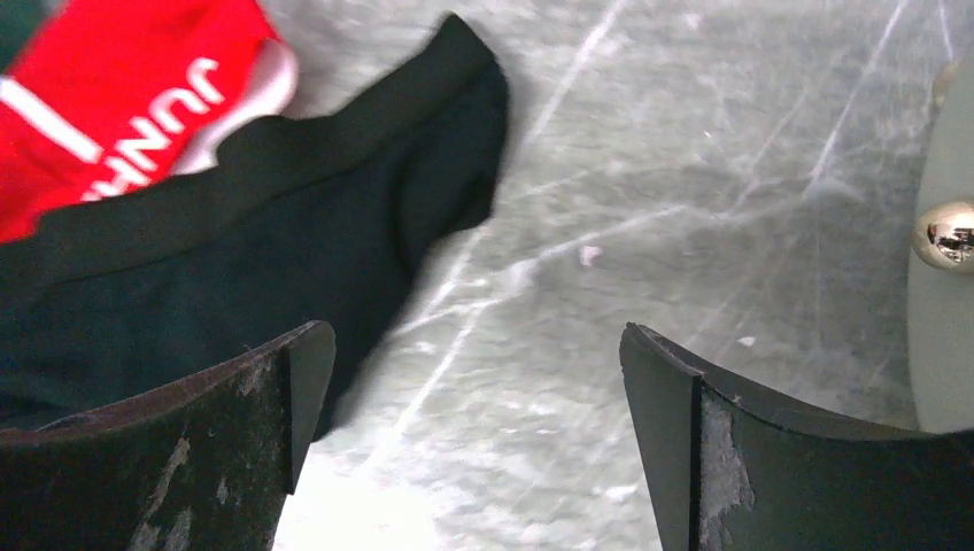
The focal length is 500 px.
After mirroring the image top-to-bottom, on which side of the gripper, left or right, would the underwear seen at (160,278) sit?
left
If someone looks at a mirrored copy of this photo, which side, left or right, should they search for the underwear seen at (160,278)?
right
